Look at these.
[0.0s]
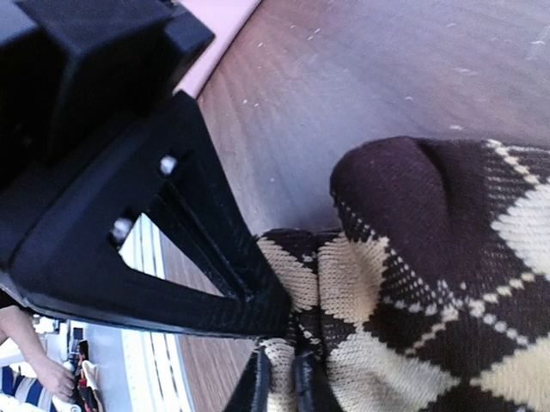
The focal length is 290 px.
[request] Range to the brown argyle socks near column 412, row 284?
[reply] 64 mm
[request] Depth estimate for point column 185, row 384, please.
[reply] 159 mm
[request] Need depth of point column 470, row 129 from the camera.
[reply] 75 mm
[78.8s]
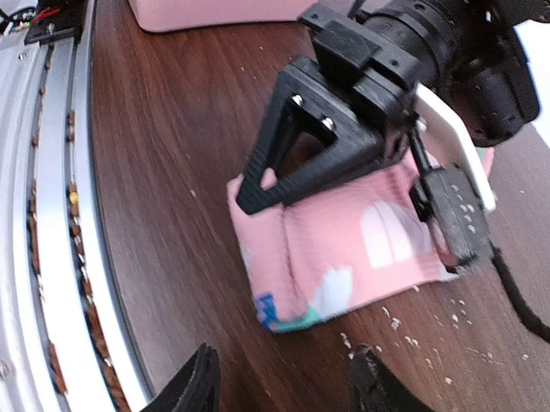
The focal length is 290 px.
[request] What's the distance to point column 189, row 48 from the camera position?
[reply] 245 mm
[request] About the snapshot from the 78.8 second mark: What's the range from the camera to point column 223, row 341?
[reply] 132 mm
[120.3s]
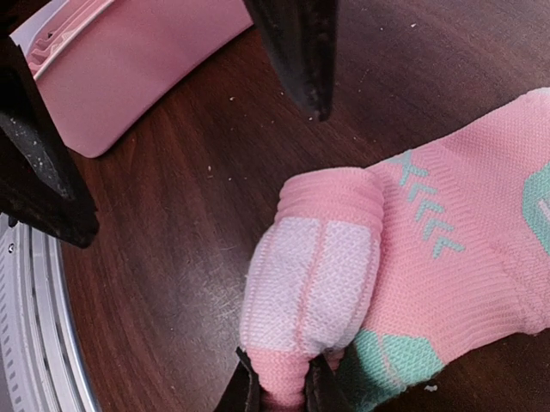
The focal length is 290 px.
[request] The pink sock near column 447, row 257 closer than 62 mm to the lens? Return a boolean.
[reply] false
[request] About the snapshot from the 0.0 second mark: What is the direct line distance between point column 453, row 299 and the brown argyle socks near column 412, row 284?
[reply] 11 mm
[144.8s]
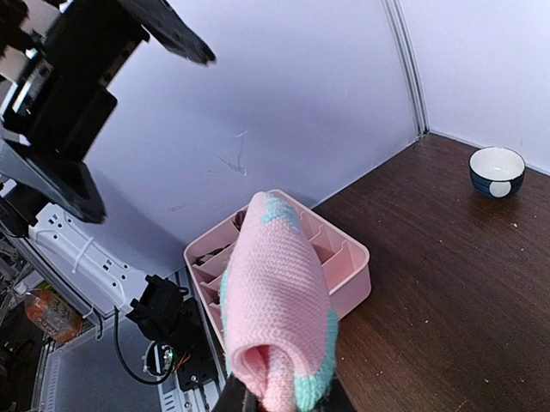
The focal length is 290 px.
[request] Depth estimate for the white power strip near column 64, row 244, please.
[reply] 328 mm
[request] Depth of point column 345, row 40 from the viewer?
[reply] 583 mm
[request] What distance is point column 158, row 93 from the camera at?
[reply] 494 mm
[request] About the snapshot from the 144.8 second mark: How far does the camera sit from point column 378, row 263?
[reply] 460 mm
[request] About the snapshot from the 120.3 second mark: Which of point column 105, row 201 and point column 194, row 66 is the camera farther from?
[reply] point column 194, row 66
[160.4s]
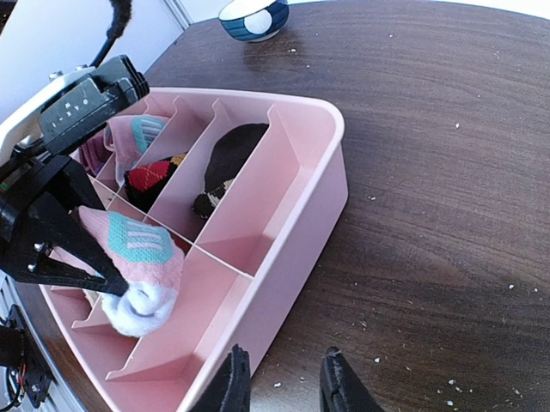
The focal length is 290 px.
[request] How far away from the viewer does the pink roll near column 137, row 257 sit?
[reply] 149 mm
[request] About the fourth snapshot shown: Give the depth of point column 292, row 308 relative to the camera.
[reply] 72 mm
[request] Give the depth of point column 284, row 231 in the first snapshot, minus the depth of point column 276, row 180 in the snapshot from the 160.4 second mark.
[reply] -130 mm
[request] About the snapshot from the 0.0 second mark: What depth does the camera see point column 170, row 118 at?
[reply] 65 mm
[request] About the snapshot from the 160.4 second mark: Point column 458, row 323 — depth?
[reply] 160 mm
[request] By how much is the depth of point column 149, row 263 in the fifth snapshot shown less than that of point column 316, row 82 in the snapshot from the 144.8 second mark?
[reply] 450 mm
